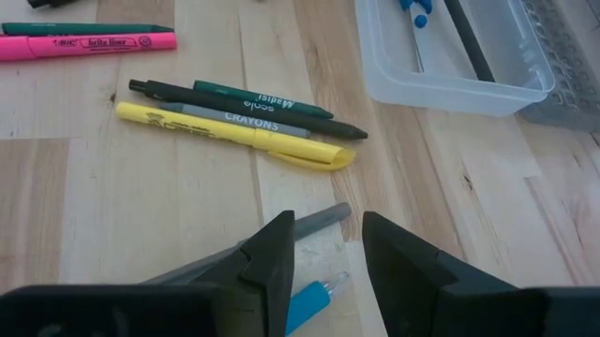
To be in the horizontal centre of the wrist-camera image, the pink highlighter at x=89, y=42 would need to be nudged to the right.
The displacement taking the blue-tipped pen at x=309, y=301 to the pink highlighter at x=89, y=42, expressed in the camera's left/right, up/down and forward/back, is 12.5 centimetres left, 13.7 centimetres up and 2.4 centimetres forward.
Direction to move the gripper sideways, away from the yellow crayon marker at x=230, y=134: right.
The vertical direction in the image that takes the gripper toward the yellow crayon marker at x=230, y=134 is up.
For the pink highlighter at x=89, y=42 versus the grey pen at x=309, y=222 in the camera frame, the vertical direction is up.
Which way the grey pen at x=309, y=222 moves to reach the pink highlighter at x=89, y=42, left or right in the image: left.
